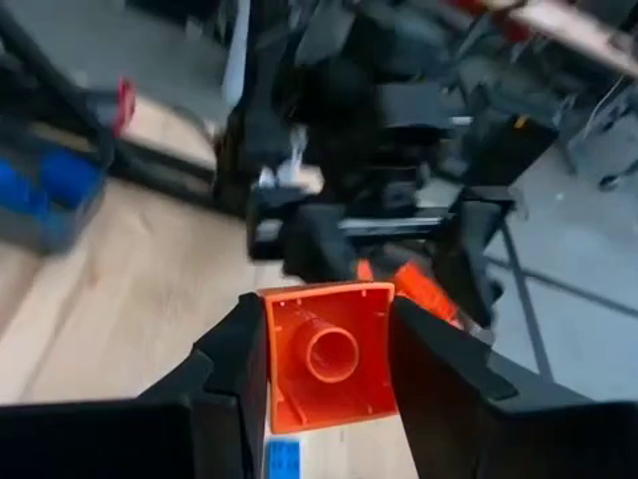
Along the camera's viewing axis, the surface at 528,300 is two hundred twenty-five centimetres out.
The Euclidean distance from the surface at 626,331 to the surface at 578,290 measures thirty-one centimetres.
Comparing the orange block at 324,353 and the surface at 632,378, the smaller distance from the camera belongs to the orange block at 324,353.
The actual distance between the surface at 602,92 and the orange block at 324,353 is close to four hundred twenty-four centimetres.
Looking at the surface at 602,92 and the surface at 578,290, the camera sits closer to the surface at 578,290.
